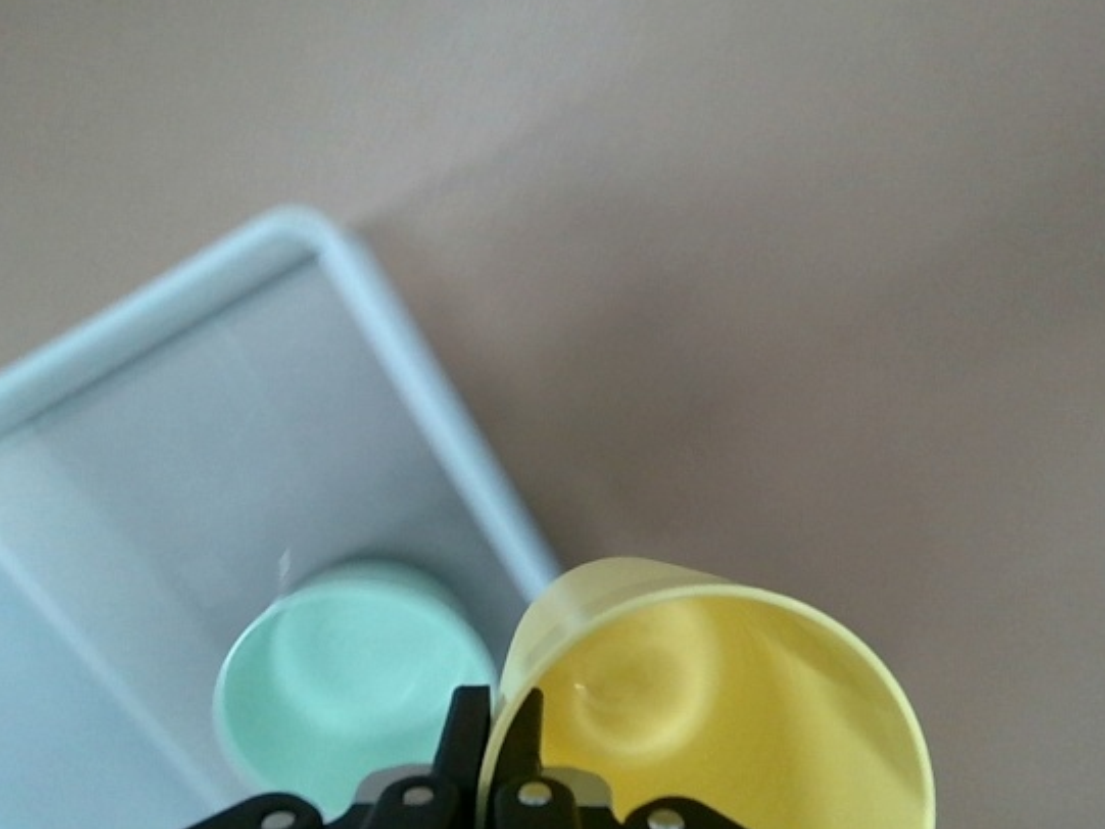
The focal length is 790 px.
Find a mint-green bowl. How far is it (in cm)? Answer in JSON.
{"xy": [344, 680], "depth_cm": 39.2}
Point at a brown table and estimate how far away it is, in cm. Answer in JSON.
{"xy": [805, 241], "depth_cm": 35.0}
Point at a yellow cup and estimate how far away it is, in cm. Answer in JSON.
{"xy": [734, 721], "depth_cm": 19.4}
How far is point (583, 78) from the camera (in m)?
0.324
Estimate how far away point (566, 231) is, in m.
0.340
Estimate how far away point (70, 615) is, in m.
0.371
